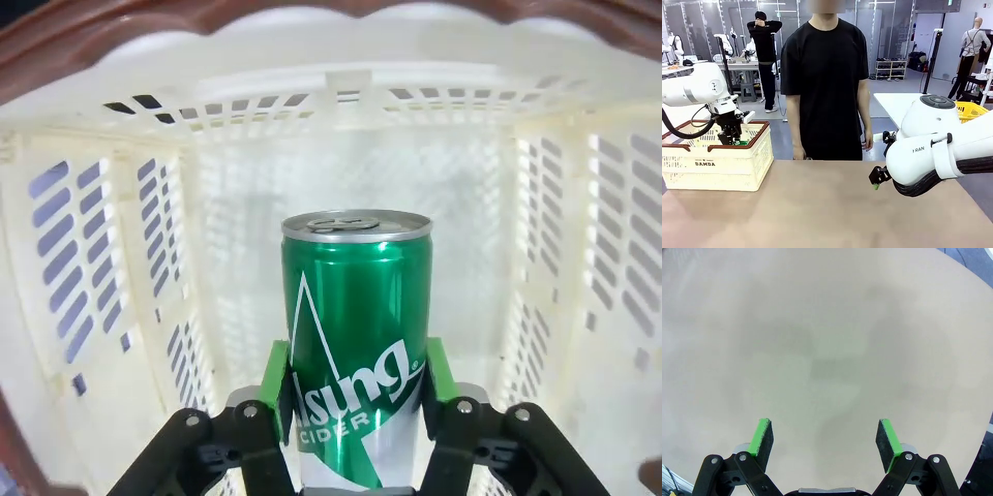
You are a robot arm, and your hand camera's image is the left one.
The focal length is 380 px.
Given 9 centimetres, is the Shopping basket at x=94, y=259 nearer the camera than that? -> no
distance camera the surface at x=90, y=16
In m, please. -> about 0.048 metres
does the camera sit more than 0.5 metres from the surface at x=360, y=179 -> no
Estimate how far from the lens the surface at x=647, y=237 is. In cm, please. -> about 11.1 centimetres
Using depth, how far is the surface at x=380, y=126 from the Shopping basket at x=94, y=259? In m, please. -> about 0.187 metres
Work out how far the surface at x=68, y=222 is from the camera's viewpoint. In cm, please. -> about 12.7 centimetres
